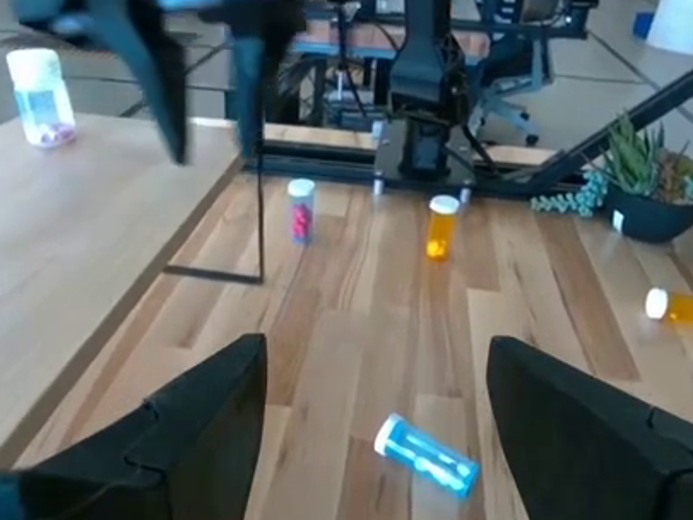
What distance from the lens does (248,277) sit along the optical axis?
528mm

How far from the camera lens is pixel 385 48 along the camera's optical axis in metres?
1.664

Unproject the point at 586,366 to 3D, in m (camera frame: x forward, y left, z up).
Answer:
(0.449, -0.194, -0.087)

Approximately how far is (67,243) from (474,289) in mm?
365

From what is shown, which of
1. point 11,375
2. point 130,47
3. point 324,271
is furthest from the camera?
point 324,271

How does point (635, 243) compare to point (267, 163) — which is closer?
point (635, 243)

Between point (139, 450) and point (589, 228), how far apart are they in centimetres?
66.8

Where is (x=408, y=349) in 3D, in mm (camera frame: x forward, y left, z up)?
(455, -50, -74)

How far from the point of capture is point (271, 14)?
293 millimetres

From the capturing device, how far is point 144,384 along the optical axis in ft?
1.329

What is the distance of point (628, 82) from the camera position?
372.1 cm

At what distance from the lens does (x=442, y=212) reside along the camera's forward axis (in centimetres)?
54.7

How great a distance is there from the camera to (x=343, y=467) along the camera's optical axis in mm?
354

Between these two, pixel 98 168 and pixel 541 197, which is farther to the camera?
pixel 541 197

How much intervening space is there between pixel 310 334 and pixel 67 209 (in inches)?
8.47

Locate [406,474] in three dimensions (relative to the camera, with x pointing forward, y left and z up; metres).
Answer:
(0.352, -0.038, -0.137)

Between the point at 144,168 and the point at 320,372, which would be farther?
the point at 320,372

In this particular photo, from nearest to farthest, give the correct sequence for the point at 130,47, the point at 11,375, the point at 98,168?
the point at 11,375 < the point at 130,47 < the point at 98,168

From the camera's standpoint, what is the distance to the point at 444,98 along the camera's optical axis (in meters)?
0.634

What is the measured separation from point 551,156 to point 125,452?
696 millimetres

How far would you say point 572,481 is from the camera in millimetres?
78

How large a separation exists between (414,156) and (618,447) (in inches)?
25.38

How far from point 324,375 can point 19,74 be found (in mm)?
311
